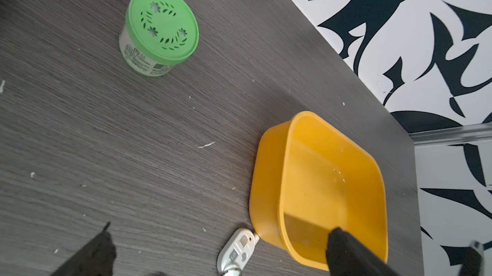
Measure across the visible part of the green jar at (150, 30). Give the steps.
True size: about 6.8 cm
Edges: (124, 23), (197, 43)
Size in pixels = sqrt((197 - 124)^2 + (43 - 23)^2) = 76 px
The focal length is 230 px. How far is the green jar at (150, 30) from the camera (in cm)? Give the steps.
Distance from the camera = focal length * true size / size in pixels = 230 * 6.8 / 76 = 20.6 cm
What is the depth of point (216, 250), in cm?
25.4
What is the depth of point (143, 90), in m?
0.24
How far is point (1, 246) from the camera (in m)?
0.16
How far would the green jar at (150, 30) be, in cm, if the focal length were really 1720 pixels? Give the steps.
Distance from the camera = focal length * true size / size in pixels = 1720 * 6.8 / 76 = 153.9 cm
